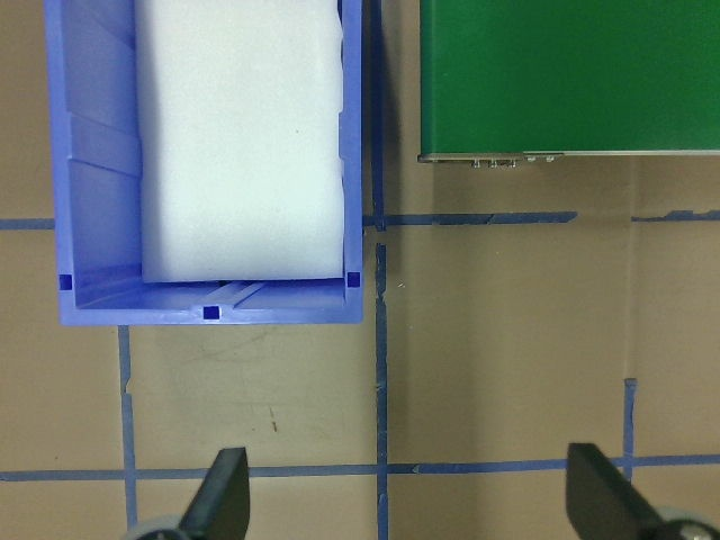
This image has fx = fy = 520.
* **lens-to-surface at <110, 145> distance:** 38.9 centimetres
* **camera depth of the surface at <353, 160>:** 34.1 centimetres
* **measured distance the surface at <109, 38> to the surface at <353, 160>:** 21.9 centimetres
